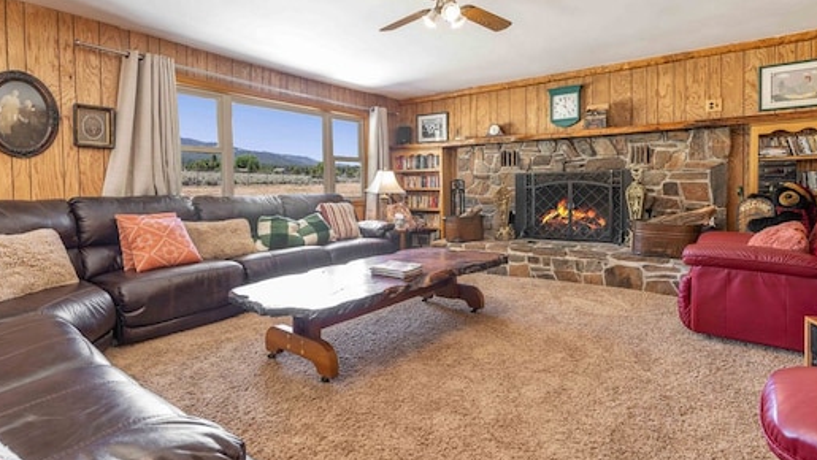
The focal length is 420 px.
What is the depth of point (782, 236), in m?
2.467
